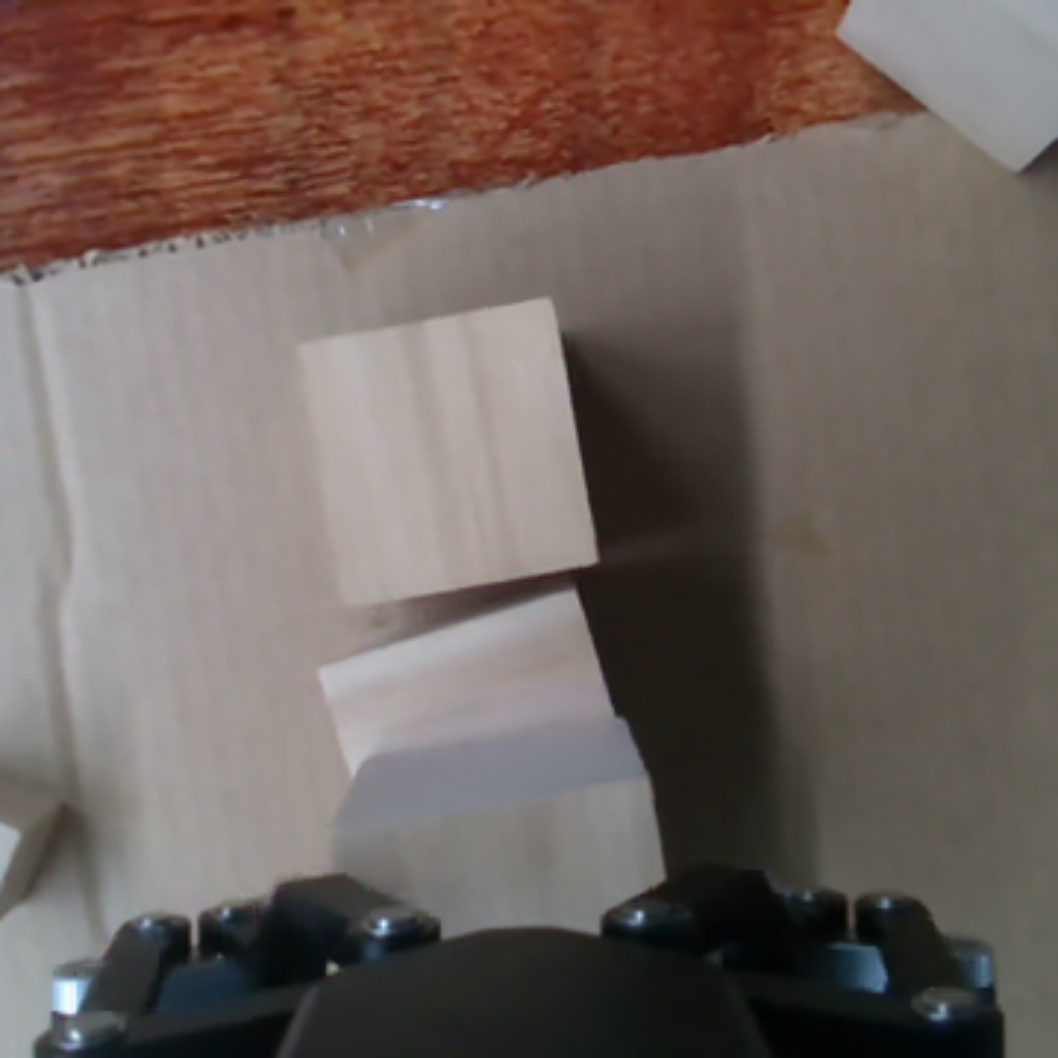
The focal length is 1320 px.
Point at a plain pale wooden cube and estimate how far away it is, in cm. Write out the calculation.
Position in the image: (498, 827)
Edge pixels: (335, 867), (654, 814)
Size in pixels = √((654 − 335)² + (867 − 814)²) = 323 px
Physical size ≈ 5.7 cm
Distance = focal length × physical size ÷ size in pixels = 1320 × 5.7 ÷ 323 = 23.3 cm
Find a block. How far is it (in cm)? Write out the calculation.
Position in the image: (439, 407)
Edge pixels: (425, 322), (470, 583)
Size in pixels = √((470 − 425)² + (583 − 322)²) = 265 px
Physical size ≈ 5.8 cm
Distance = focal length × physical size ÷ size in pixels = 1320 × 5.8 ÷ 265 = 28.9 cm
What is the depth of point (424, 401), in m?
0.291
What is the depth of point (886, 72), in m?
0.350
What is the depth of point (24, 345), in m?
0.353
